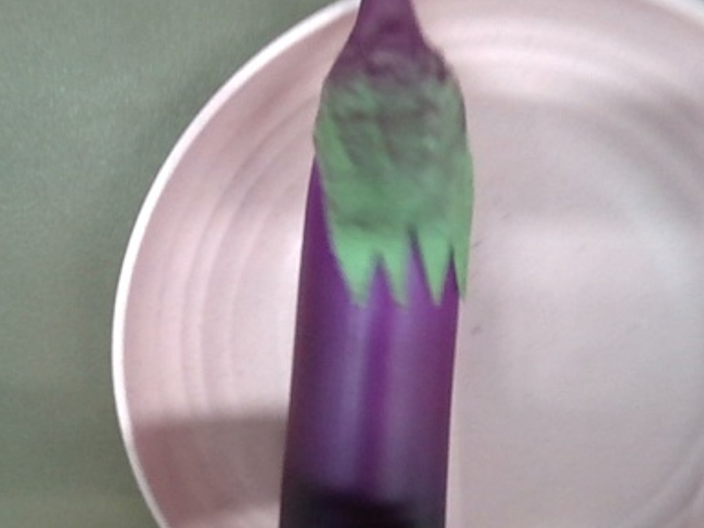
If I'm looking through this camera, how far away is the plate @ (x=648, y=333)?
20.0 cm.

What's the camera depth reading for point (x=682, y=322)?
19.9 cm.

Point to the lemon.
This image doesn't seem to have a lemon in it.

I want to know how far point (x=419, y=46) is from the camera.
14.7 cm.

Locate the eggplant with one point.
(x=373, y=388)

